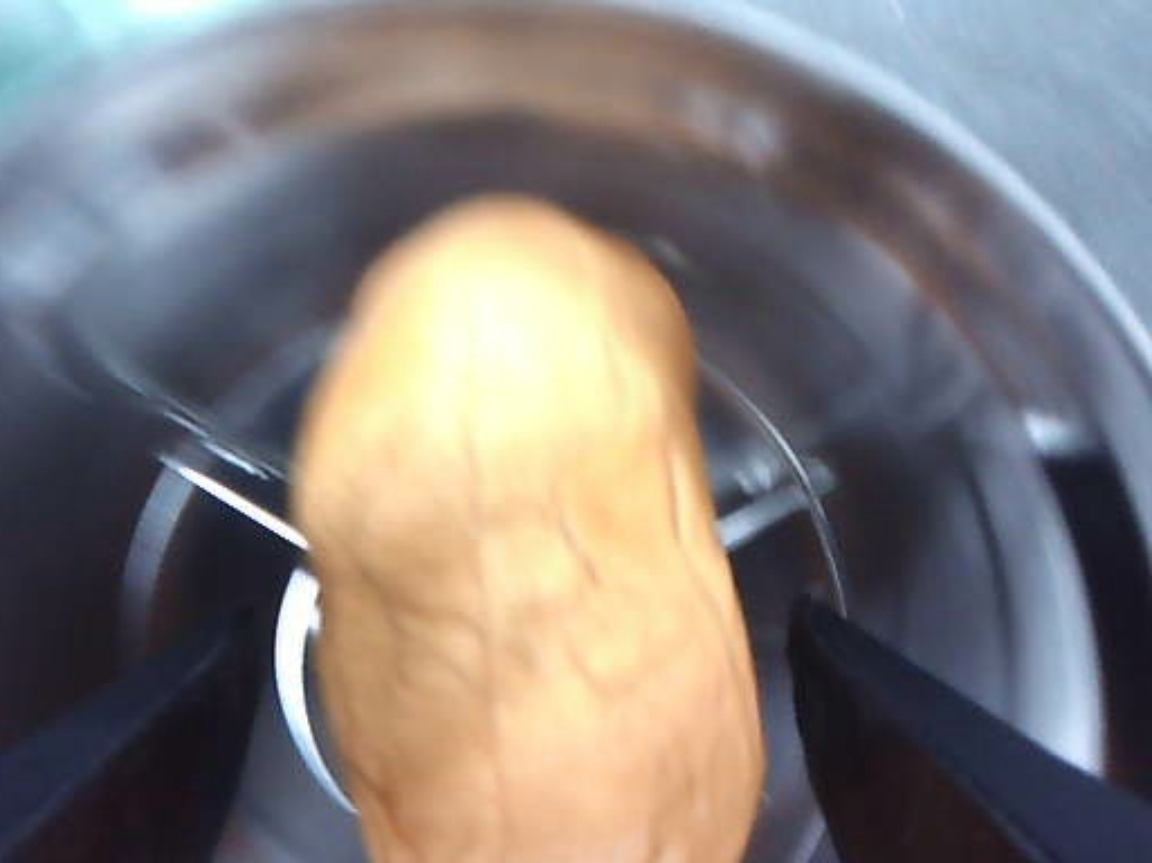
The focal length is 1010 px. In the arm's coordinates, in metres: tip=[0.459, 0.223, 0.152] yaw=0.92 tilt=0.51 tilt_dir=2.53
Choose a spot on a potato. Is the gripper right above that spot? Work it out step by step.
Potato: pixel (519, 531)
Where the gripper would land: (531, 635)
Gap right in the image ≈ -0.001 m
Gap up in the image ≈ 0.013 m
Image right, in the arm's axes = (cos(yaw), sin(yaw)) = (cos(0.92), sin(0.92)) = (0.606, 0.796)
Image up, in the arm's axes = (-sin(yaw), cos(yaw)) = (-0.796, 0.606)
Move = gap right × image right + gap up × image up = -0.001 × (0.606, 0.796) + 0.013 × (-0.796, 0.606) = (-0.011, 0.007) m
Target = tip + move = (0.459, 0.223) + (-0.011, 0.007) = (0.448, 0.230) m
Distance to move = √((-0.011)² + 0.007²) = 0.013 m
Lined up (within 0.02 m)? 0.013 < 0.02, so yes
